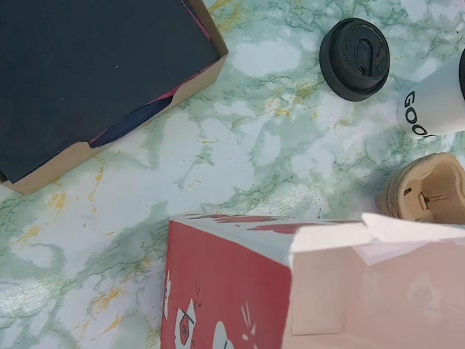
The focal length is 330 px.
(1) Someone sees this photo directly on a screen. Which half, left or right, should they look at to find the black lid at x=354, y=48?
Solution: right
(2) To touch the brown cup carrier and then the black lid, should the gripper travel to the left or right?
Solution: left
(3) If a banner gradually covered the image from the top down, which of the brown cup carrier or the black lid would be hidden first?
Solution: the black lid
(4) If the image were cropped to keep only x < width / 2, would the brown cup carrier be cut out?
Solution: yes
